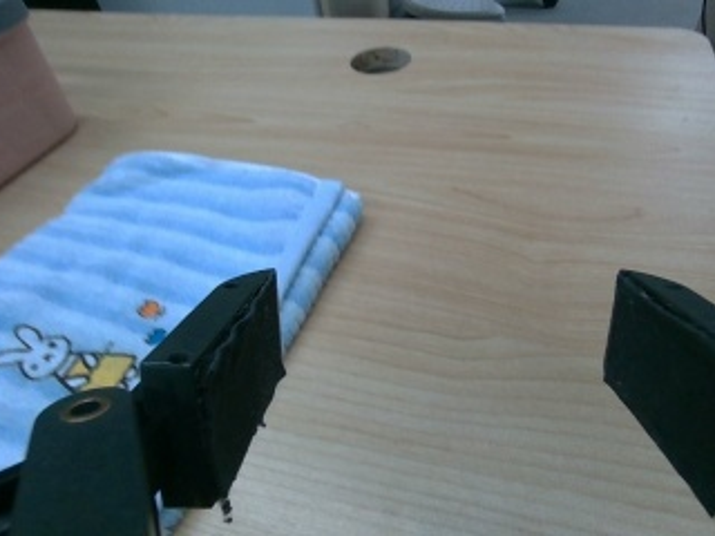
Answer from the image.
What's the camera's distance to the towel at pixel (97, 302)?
0.222m
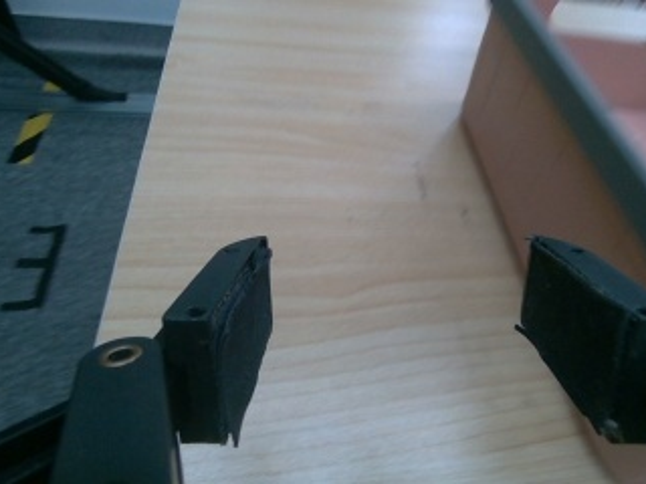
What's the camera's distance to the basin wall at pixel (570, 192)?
0.169m
